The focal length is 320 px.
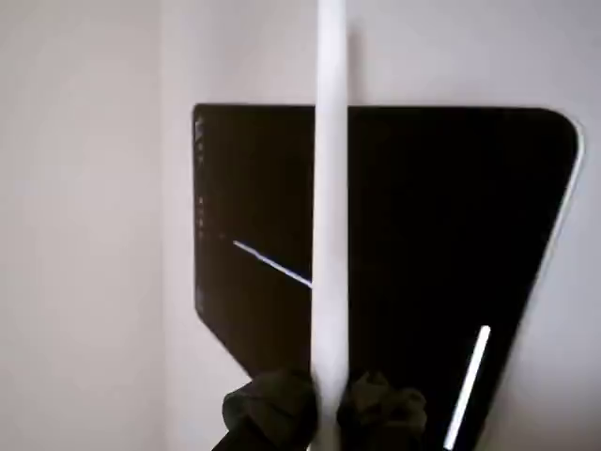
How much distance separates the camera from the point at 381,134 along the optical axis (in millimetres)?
143

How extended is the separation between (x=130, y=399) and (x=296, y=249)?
45.1 centimetres

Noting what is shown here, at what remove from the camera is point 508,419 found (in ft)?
0.40

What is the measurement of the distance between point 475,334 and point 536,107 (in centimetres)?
8.0

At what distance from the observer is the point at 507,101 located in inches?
4.30

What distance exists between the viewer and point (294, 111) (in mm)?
194

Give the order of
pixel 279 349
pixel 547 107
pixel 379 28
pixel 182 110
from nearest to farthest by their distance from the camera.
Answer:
pixel 547 107, pixel 379 28, pixel 279 349, pixel 182 110

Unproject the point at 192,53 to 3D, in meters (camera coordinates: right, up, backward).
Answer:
(-0.078, 0.185, -0.312)

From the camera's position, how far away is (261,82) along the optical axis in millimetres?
224

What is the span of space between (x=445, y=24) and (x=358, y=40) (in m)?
0.04

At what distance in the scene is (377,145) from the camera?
0.14 meters

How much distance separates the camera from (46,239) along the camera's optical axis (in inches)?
15.11

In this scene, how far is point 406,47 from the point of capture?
13.7 cm

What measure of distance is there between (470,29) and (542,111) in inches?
1.66

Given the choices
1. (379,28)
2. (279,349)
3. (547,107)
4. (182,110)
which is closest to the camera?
(547,107)

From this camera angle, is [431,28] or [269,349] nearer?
[431,28]

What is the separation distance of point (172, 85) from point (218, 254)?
0.20 m

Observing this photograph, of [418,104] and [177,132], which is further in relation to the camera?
[177,132]

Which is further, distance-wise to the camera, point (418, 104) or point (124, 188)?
point (124, 188)

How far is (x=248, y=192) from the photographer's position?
0.807ft

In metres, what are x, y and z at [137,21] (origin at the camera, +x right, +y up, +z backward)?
(-0.151, 0.250, -0.361)

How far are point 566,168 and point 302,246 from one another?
0.13m

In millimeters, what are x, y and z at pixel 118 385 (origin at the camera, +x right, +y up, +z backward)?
(-234, -209, -492)
